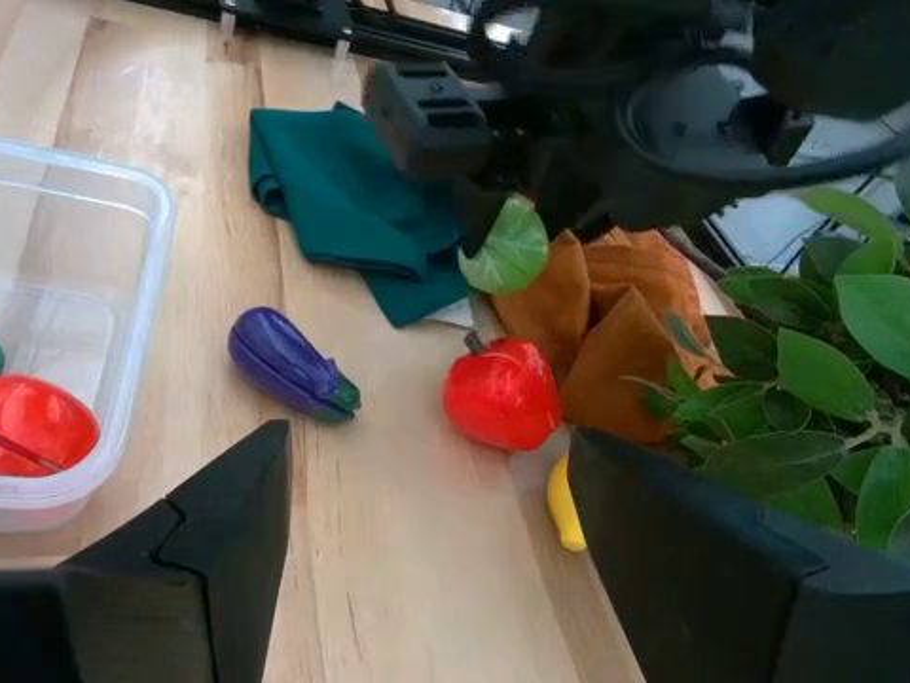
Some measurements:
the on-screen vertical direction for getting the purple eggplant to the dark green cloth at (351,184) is up
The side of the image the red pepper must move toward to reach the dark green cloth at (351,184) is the left.
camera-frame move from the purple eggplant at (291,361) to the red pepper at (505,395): 0.11 m right, 0.02 m down and 0.01 m forward
